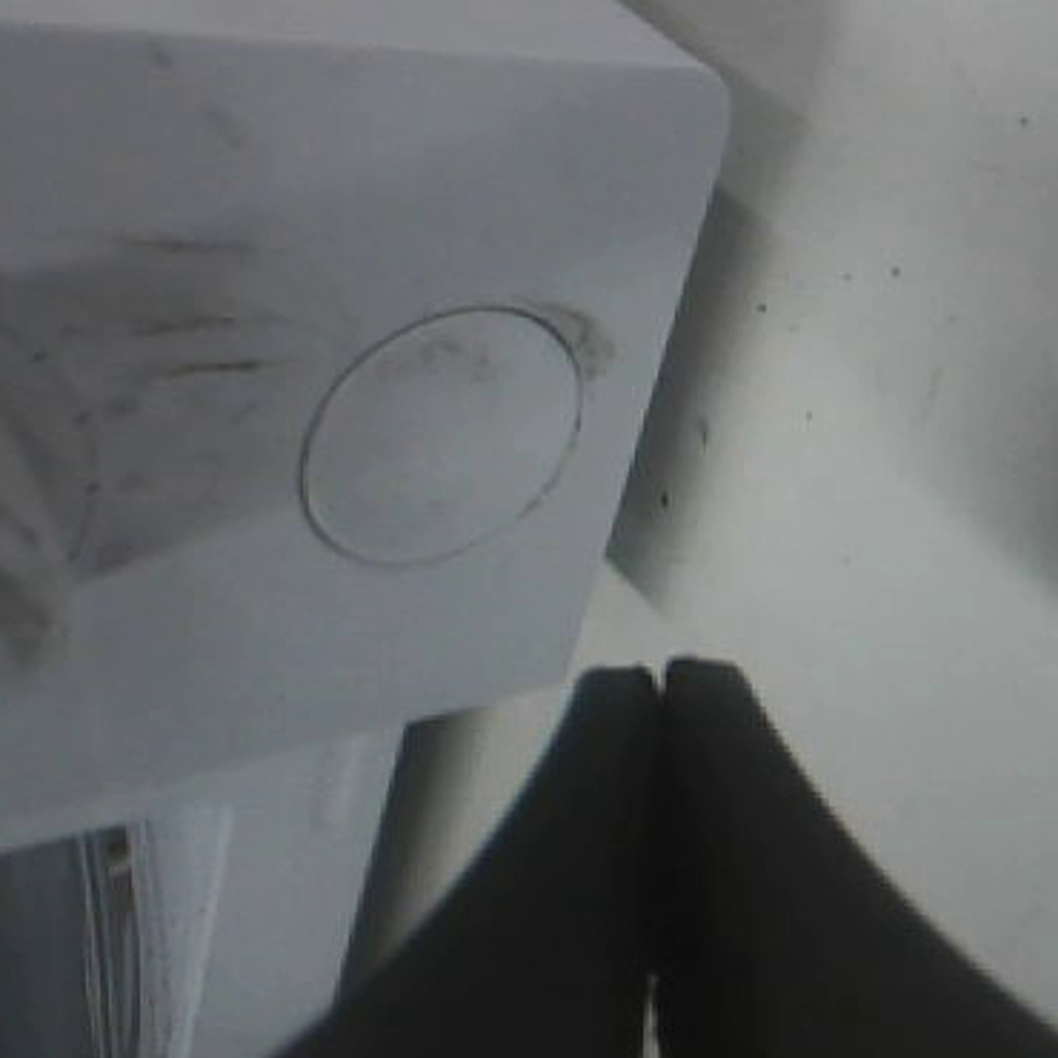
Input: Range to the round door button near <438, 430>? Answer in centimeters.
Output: approximately 16.2 cm
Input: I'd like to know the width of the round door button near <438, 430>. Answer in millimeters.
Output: approximately 35 mm
